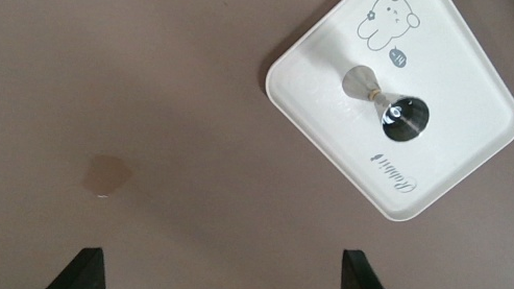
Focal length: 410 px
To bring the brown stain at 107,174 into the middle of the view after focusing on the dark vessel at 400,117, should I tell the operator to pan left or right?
left
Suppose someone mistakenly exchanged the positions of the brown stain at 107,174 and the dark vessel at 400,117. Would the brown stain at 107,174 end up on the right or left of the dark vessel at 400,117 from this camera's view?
right
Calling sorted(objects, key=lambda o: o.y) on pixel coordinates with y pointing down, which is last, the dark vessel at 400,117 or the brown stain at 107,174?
the brown stain
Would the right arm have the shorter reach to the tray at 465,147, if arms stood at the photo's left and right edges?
yes
